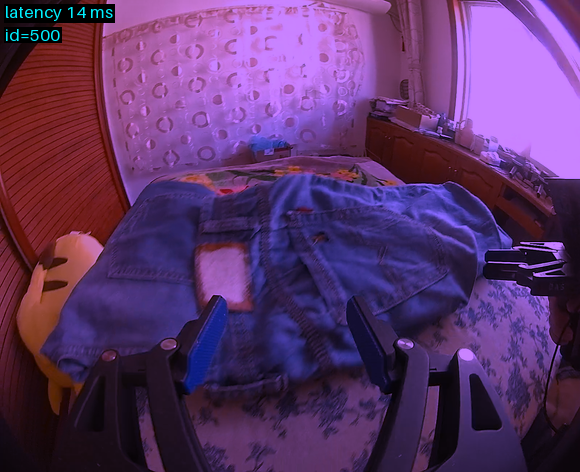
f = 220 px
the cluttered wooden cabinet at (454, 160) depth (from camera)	1.125 m
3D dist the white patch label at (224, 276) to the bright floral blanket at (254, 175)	1.051 m
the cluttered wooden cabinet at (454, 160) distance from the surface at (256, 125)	1.590 m
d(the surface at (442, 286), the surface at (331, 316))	0.124 m
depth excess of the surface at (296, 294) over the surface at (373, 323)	0.111 m
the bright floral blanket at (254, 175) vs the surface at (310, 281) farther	the bright floral blanket at (254, 175)
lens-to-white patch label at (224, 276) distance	0.200 m
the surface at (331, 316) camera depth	0.165 m
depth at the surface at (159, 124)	1.479 m
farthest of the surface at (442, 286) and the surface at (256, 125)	the surface at (256, 125)
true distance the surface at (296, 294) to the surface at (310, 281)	0.018 m
